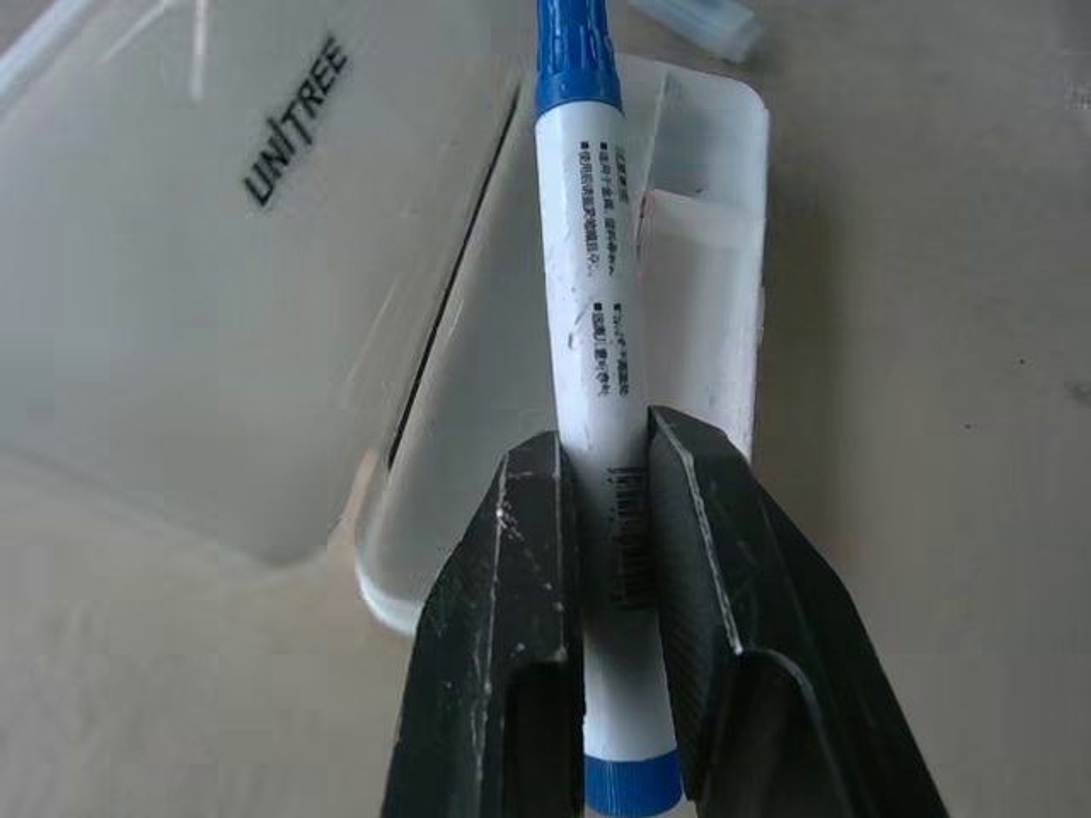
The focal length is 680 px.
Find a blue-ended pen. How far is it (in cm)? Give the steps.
Pixel: (592, 282)
Edges: (557, 411), (647, 404)
Span in the image = √((647 − 557)² + (411 − 404)²) = 90 px
Physical span ≈ 1.3 cm
Depth = focal length × physical span / span in the image = 680 × 1.3 / 90 = 9.8 cm
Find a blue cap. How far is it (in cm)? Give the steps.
Pixel: (577, 72)
Edges: (538, 58), (613, 53)
Span in the image = √((613 − 538)² + (58 − 53)²) = 75 px
Physical span ≈ 1.2 cm
Depth = focal length × physical span / span in the image = 680 × 1.2 / 75 = 10.9 cm
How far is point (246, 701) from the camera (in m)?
0.138
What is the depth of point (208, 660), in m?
0.140
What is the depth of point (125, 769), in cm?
13.0
